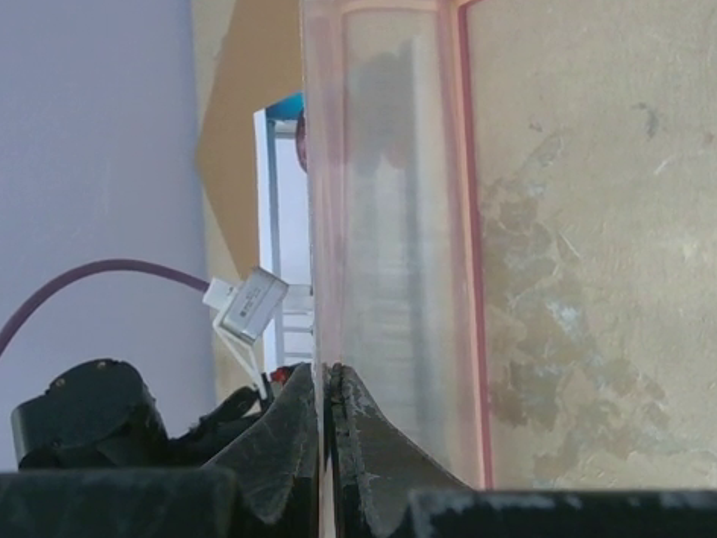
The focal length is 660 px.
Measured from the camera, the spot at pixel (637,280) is 32.0 cm away.
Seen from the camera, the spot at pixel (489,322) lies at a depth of 40.8 cm.
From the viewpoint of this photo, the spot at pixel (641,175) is 31.4 cm away.
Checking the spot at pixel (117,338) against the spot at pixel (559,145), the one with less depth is the spot at pixel (559,145).
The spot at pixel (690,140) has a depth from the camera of 29.3 cm.
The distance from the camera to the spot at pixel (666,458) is 31.4 cm.
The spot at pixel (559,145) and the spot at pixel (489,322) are 11.6 cm apart.
